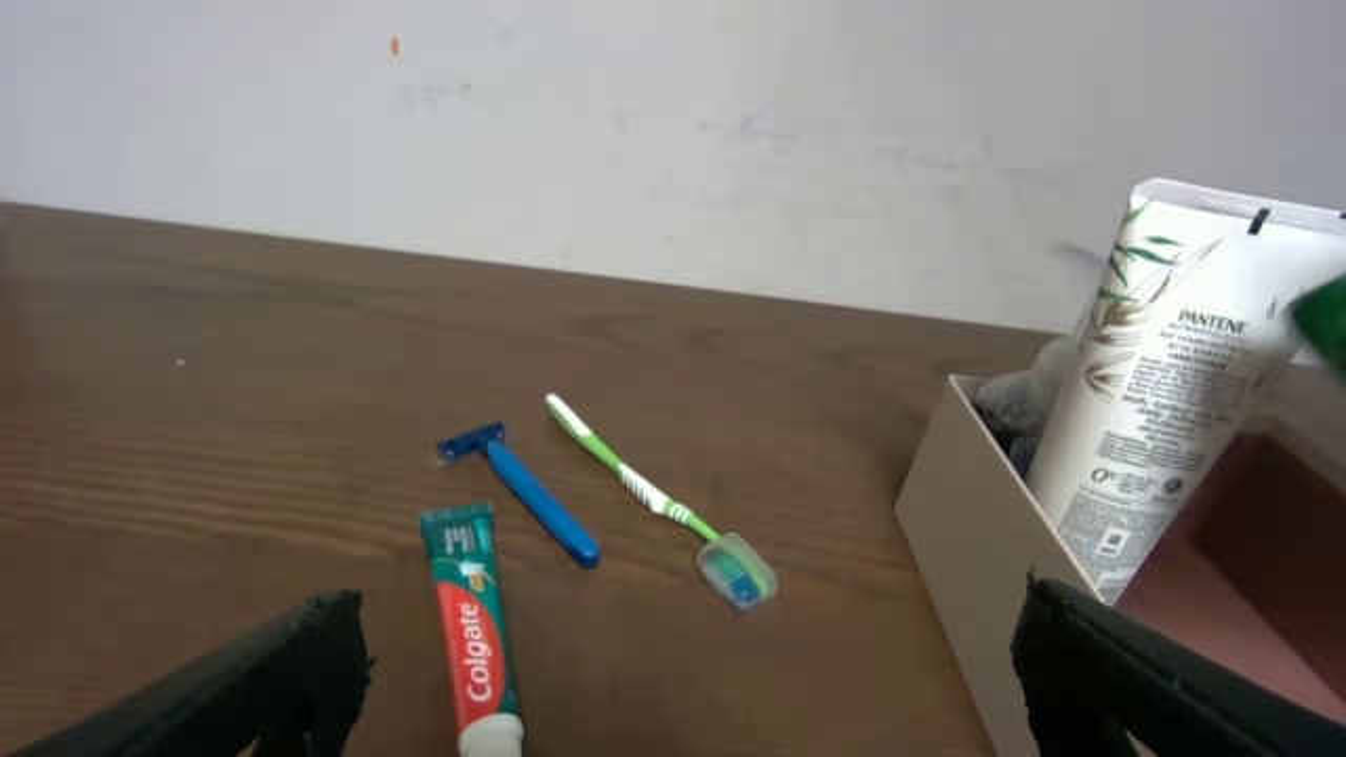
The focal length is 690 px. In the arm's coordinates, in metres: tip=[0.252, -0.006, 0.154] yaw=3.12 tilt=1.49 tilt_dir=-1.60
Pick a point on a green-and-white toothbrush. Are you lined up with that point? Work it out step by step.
Green-and-white toothbrush: at (737, 568)
Spot straight below the gripper: below the image
Offset right in the image ≈ 0.053 m
Offset up in the image ≈ 0.164 m
Image right, in the arm's axes = (cos(yaw), sin(yaw)) = (cos(3.12), sin(3.12)) = (-1.000, 0.022)
Image up, in the arm's axes = (-sin(yaw), cos(yaw)) = (-0.022, -1.000)
Move = offset right × image right + offset up × image up = 0.053 × (-1.000, 0.022) + 0.164 × (-0.022, -1.000) = (-0.057, -0.163) m
Goal = tip + move = (0.252, -0.006) + (-0.057, -0.163) = (0.195, -0.169) m
Length of the move = √((-0.057)² + (-0.163)²) = 0.173 m
Lined up (within 0.02 m)? 0.173 ≥ 0.02, so no
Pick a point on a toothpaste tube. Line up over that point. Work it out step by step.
Toothpaste tube: at (455, 528)
Spot straight below the gripper: below the image
Offset right in the image ≈ -0.080 m
Offset up in the image ≈ 0.173 m
Image right, in the arm's axes = (cos(yaw), sin(yaw)) = (cos(3.12), sin(3.12)) = (-1.000, 0.022)
Image up, in the arm's axes = (-sin(yaw), cos(yaw)) = (-0.022, -1.000)
Move = offset right × image right + offset up × image up = -0.080 × (-1.000, 0.022) + 0.173 × (-0.022, -1.000) = (0.076, -0.175) m
Goal = tip + move = (0.252, -0.006) + (0.076, -0.175) = (0.328, -0.181) m
Length of the move = √(0.076² + (-0.175)²) = 0.191 m
Lined up already (within 0.02 m)? 0.191 ≥ 0.02, so no
